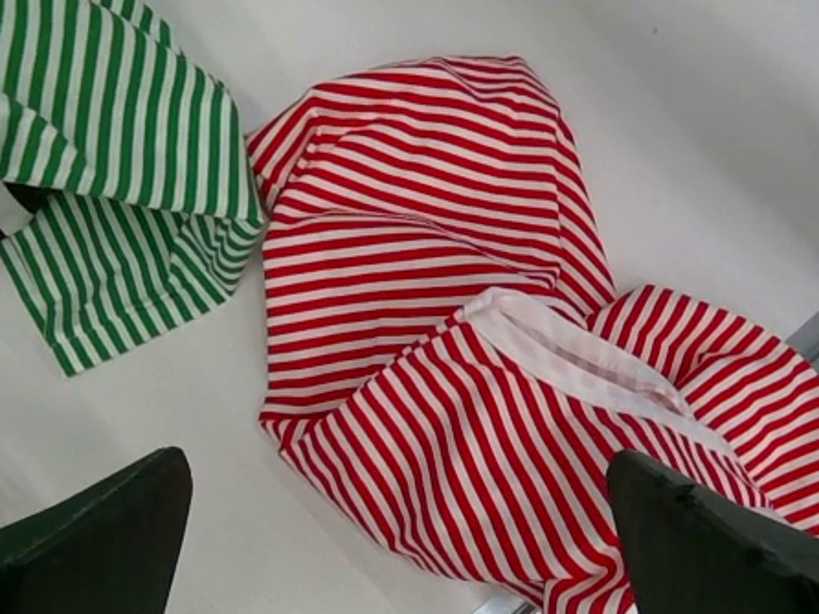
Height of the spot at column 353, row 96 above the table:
4.3 centimetres
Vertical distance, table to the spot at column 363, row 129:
3.9 centimetres
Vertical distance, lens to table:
37.7 centimetres
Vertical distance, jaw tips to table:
22.7 centimetres
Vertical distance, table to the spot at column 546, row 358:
7.2 centimetres
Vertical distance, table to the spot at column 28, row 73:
11.0 centimetres
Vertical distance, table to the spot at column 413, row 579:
0.0 centimetres
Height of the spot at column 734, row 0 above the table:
0.0 centimetres
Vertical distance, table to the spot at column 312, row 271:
3.6 centimetres
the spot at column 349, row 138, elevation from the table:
3.9 centimetres
